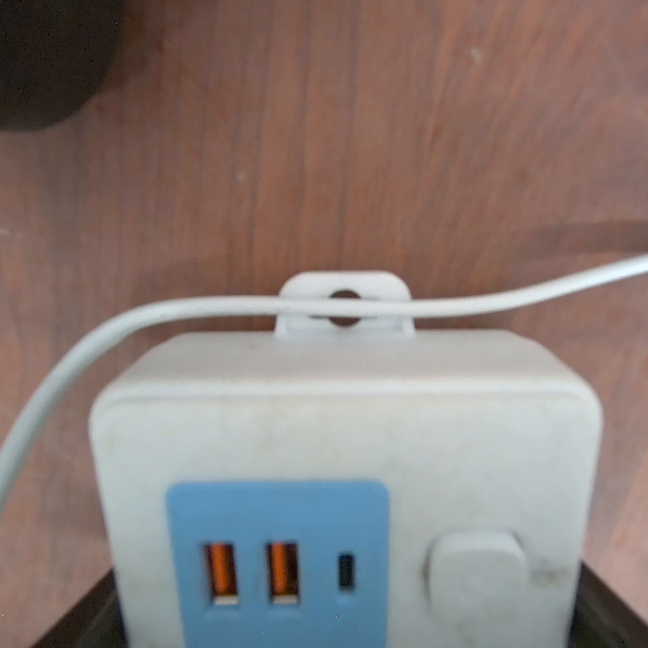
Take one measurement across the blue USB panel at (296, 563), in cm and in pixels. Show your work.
True size ≈ 3.5 cm
Endpoints: (174, 563), (388, 563)
Size in the image = 388 − 174 = 214 px
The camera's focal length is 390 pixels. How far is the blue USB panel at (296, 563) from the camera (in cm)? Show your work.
Depth = focal length × true size ÷ size in the image = 390 × 3.5 ÷ 214 = 6.4 cm
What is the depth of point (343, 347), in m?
0.071
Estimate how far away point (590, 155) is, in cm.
7.5
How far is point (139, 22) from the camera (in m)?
0.068
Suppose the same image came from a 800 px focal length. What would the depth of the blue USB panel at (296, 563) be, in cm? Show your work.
Depth = focal length × true size ÷ size in the image = 800 × 3.5 ÷ 214 = 13.1 cm
